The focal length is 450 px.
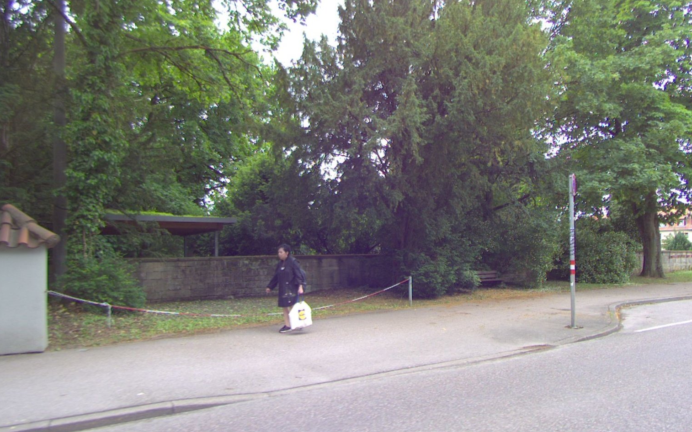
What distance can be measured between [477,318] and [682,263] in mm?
27544

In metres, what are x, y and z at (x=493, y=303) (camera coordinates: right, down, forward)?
(3.92, 2.23, 11.79)

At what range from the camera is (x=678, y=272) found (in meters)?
23.7

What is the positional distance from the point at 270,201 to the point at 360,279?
4209 millimetres

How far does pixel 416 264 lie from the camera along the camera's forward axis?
1396cm

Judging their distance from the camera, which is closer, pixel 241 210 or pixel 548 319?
pixel 548 319

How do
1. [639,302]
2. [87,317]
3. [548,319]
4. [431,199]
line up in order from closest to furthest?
[87,317] → [548,319] → [639,302] → [431,199]

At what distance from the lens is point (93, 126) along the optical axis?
979cm

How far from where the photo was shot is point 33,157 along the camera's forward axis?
44.6ft

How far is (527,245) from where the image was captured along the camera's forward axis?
677 inches

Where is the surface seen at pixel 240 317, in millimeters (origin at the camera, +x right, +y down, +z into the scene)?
(-2157, 2008, 9169)

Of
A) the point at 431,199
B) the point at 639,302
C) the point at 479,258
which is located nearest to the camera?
the point at 639,302

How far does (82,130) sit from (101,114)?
62 centimetres

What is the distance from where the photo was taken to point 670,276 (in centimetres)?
2092

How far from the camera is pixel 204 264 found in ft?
44.9

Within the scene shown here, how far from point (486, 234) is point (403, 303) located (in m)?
7.27

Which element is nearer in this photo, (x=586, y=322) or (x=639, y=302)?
(x=586, y=322)

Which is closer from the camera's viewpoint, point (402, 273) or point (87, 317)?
point (87, 317)

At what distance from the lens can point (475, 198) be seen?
1688 cm

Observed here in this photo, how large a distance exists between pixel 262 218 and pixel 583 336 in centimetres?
1206

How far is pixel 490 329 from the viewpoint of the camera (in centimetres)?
839

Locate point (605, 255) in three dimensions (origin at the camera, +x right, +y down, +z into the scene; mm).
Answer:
(11521, 1713, 19745)

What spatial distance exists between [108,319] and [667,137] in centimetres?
2020
